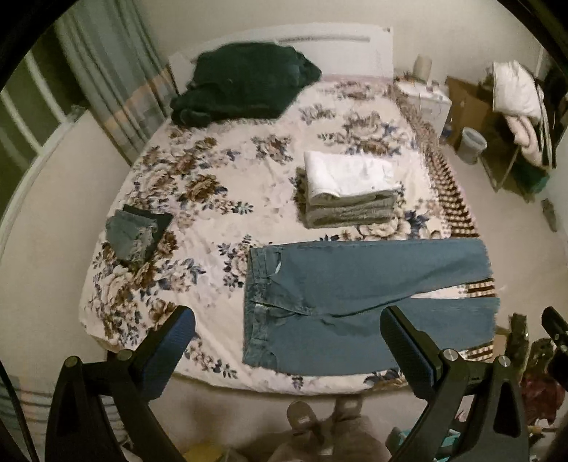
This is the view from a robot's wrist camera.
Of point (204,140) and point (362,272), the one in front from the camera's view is point (362,272).
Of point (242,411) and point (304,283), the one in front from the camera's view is point (304,283).
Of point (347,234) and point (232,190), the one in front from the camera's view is point (347,234).
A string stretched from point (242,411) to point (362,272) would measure 95.7 cm.
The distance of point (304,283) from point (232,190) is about 50.0 cm.
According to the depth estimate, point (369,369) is 52.5 cm from the camera.
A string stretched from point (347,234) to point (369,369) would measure 45.3 cm.
